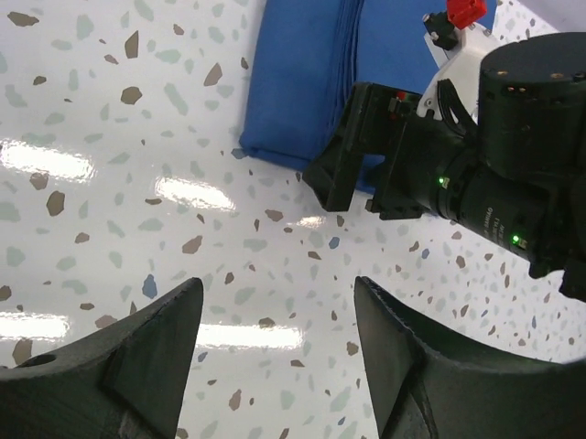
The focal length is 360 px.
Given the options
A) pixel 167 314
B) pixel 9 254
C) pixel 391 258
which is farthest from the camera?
pixel 391 258

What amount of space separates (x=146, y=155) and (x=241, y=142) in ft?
0.28

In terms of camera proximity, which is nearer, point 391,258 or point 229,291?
point 229,291

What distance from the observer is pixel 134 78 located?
1.037ft

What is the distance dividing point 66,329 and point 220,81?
262 mm

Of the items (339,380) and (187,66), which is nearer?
(187,66)

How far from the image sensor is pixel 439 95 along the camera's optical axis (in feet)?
0.80

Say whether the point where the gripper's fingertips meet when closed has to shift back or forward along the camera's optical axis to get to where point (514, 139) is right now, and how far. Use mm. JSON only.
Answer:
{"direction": "forward", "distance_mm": 24}

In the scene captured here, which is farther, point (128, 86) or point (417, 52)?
point (417, 52)

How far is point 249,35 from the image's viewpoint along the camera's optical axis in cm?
36.5

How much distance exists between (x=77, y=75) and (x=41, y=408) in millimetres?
324

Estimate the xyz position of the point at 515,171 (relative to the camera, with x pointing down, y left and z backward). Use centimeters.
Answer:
(-2.6, -11.1, -18.2)

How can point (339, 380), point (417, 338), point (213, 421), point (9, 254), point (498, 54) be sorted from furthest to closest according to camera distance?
point (339, 380)
point (213, 421)
point (9, 254)
point (498, 54)
point (417, 338)

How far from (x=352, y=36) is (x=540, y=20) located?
450mm

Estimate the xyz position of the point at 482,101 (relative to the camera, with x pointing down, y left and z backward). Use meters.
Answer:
(-0.061, -0.092, -0.177)

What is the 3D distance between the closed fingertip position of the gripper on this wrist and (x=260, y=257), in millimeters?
225

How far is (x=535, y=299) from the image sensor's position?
590 mm

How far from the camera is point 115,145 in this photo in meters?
0.31

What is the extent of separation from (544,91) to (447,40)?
11.2 cm

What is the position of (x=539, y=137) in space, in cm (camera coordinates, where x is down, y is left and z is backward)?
(-4.0, -11.3, -16.6)

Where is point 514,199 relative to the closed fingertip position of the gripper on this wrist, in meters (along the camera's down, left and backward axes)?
(-0.037, -0.129, -0.050)

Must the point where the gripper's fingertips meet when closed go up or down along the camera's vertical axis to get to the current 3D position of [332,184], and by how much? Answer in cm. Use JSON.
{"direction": "up", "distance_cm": 5.4}

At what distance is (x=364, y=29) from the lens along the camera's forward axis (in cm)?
38.4

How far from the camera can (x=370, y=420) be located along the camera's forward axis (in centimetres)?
42.9

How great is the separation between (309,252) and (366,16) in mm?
266

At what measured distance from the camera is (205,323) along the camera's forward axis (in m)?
0.34

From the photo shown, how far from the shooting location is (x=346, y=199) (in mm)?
290
